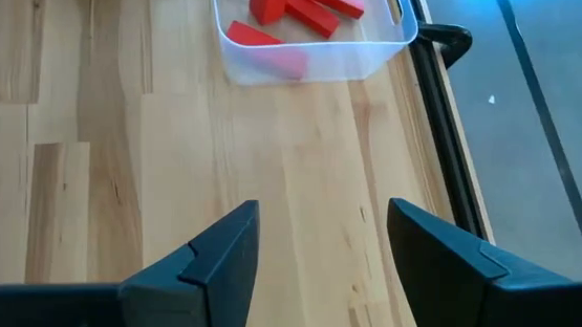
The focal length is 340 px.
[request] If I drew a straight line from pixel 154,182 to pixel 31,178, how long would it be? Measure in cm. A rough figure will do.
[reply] The distance is about 10 centimetres.
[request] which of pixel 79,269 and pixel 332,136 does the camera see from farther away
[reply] Looks like pixel 332,136.
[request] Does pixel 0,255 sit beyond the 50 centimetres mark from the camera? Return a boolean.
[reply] false
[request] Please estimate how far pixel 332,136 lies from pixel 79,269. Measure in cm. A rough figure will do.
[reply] approx 27 centimetres
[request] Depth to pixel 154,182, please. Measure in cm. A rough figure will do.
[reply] 32 centimetres from the camera.
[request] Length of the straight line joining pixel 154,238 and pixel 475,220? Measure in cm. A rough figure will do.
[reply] It comes to 33 centimetres.
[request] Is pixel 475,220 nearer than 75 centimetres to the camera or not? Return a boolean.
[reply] true
